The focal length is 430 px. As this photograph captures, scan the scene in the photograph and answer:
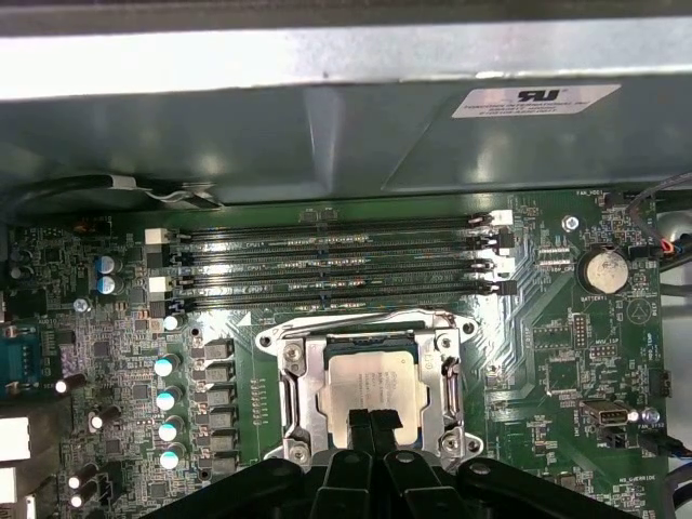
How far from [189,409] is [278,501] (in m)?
0.112

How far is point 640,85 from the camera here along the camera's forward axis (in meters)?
0.084

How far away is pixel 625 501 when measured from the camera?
205 millimetres

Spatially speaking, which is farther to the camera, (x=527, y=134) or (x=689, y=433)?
(x=689, y=433)

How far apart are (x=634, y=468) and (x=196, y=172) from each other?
0.239 meters

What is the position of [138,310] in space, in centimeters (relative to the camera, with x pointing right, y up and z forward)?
(-9.3, -2.1, 19.5)

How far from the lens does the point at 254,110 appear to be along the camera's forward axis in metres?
0.093

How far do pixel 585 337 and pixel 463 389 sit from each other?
64mm

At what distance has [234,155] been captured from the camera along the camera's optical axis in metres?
0.130

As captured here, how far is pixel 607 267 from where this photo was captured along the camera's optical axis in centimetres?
19.8

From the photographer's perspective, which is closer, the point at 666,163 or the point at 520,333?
the point at 666,163

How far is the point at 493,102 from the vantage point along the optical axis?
0.295ft

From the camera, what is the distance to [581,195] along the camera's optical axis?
0.666 feet

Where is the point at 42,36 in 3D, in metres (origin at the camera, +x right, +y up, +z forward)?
(-0.034, 0.026, 0.048)

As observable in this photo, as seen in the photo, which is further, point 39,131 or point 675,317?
point 675,317

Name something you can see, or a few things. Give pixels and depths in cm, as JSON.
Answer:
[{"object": "cpu cover", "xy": [295, 391], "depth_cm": 19.3}]

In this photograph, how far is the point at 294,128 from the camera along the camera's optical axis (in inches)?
4.16

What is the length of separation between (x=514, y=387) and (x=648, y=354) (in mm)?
68
